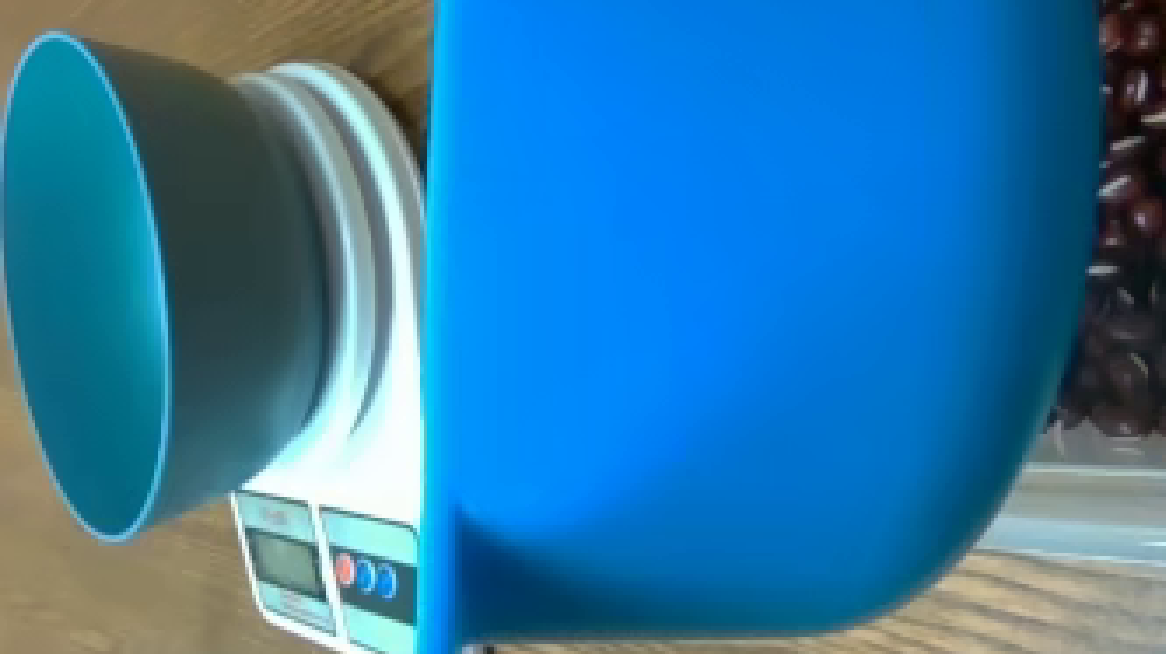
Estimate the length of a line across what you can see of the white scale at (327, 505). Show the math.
Actual size ≈ 21.9 cm
Edge pixels: (326, 644), (330, 67)
Apparent size = √((330 - 326)² + (644 - 67)²) = 577 px
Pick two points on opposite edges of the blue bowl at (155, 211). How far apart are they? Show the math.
Actual size ≈ 13.7 cm
Edge pixels: (138, 55), (189, 510)
Apparent size = √((189 - 138)² + (510 - 55)²) = 458 px
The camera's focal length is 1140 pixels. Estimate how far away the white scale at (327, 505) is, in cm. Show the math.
Depth = focal length · actual size / apparent size = 1140 · 21.9 / 577 = 43.3 cm
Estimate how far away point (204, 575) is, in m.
0.58
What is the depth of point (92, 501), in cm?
40.7
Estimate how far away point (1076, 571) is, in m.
0.22
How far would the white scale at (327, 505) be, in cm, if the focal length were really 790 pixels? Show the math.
Depth = focal length · actual size / apparent size = 790 · 21.9 / 577 = 30.0 cm
